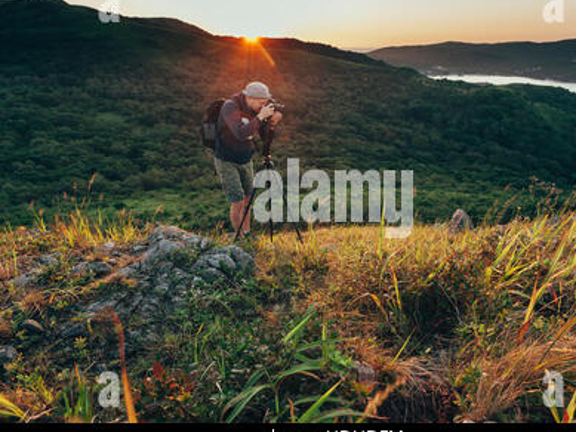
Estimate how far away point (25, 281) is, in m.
3.02
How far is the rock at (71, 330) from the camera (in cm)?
260.4
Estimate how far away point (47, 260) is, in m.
3.46
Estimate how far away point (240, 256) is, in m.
3.69
